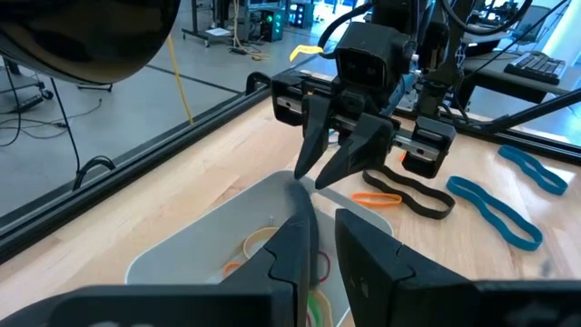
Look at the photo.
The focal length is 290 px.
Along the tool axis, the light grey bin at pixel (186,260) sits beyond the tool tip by 4.4 inches.
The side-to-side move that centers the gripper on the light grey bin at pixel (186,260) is 4.0 inches to the left.
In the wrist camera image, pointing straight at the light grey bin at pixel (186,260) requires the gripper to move down.
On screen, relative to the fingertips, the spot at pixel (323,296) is lower.
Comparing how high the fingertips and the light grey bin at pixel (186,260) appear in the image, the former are higher.
